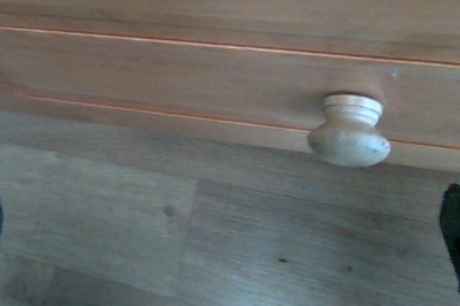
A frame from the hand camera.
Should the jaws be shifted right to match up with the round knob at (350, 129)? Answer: Yep.
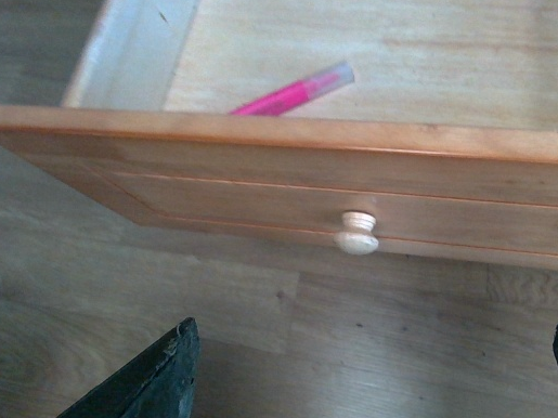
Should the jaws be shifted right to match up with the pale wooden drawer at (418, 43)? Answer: Yep.
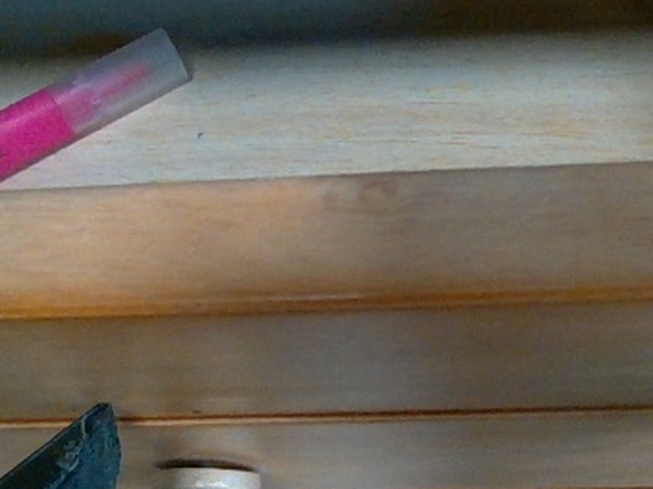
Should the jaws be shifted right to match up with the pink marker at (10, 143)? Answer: Nope.
